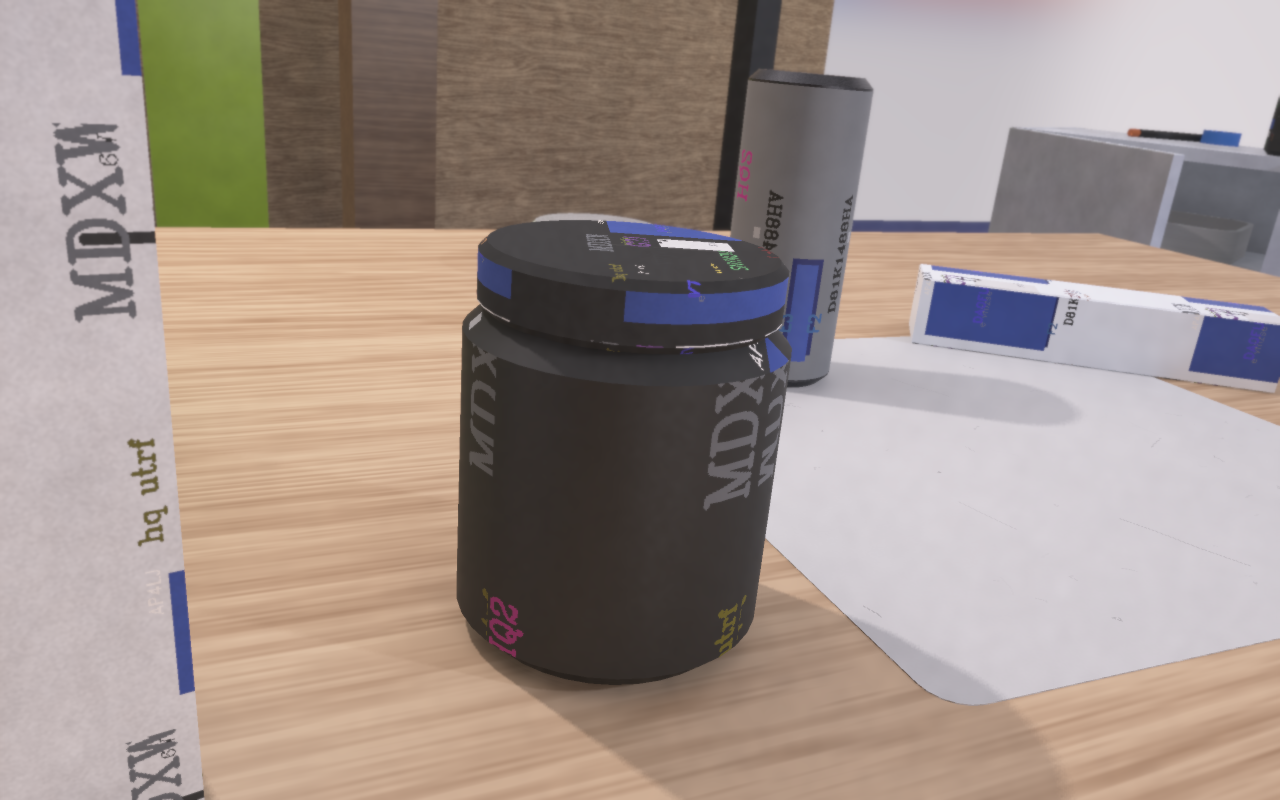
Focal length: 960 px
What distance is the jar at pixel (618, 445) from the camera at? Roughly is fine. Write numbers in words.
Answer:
nineteen centimetres
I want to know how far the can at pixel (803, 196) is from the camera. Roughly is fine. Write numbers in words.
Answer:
forty centimetres
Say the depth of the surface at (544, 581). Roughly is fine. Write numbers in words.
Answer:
twenty-one centimetres
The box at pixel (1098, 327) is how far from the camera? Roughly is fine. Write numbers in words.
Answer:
fifty centimetres
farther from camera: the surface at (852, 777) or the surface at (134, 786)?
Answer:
the surface at (852, 777)
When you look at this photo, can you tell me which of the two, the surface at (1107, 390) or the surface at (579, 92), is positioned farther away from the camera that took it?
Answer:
the surface at (579, 92)
